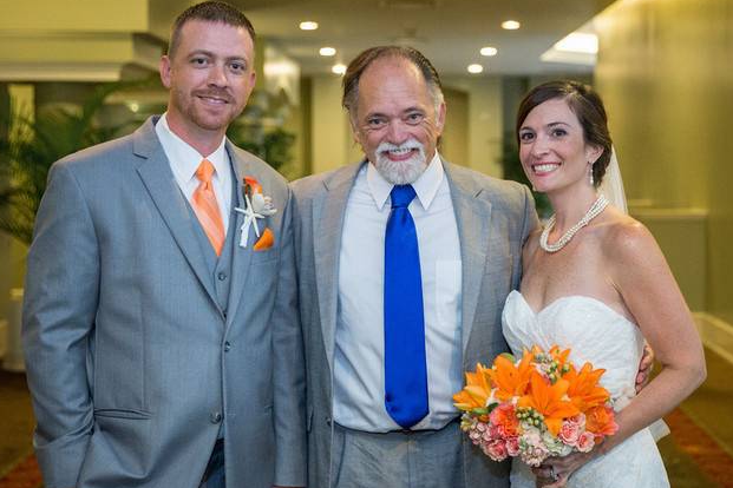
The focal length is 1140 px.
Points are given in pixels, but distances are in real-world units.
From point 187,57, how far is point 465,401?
102cm

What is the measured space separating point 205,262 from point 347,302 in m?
0.37

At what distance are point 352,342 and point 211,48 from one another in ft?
2.55

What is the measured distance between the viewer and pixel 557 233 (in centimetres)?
282

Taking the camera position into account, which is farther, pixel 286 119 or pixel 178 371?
pixel 286 119

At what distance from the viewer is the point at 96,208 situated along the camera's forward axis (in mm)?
2581

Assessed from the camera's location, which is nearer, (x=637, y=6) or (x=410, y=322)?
(x=410, y=322)

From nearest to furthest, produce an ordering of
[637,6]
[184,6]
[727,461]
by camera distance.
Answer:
1. [727,461]
2. [184,6]
3. [637,6]

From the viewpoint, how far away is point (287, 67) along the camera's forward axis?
64.3 ft

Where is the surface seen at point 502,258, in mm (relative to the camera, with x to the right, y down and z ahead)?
(339, 37, 2829)

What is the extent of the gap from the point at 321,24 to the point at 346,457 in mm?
12317

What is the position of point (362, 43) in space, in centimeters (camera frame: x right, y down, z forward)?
(-5, -306, 1718)

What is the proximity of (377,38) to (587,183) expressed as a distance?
46.6 feet

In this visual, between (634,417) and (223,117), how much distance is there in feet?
3.85

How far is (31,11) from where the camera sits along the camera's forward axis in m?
8.55

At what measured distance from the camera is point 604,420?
2.45 meters

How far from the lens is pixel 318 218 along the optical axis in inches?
112

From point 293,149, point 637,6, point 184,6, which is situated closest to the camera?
point 184,6

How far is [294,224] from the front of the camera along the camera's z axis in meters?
2.89

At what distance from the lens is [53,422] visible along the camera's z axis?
2567mm

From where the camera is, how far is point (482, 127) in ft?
84.3

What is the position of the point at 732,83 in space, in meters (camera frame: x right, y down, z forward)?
(3.14, -1.38, 9.60)
